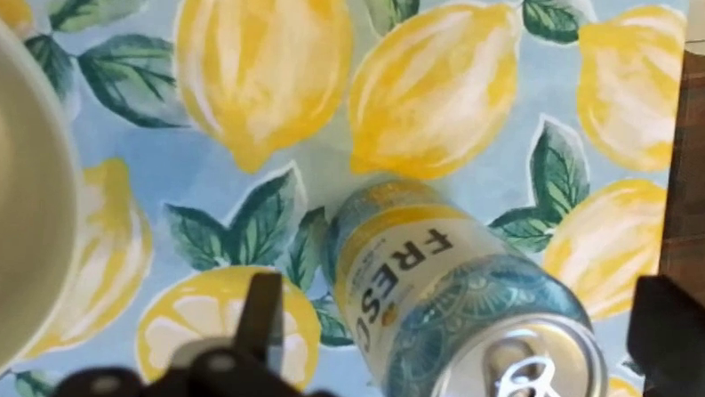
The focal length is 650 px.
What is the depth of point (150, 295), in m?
0.272
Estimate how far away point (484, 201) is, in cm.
29.5
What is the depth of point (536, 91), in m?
0.284
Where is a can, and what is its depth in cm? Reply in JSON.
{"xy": [467, 322], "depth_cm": 17.4}
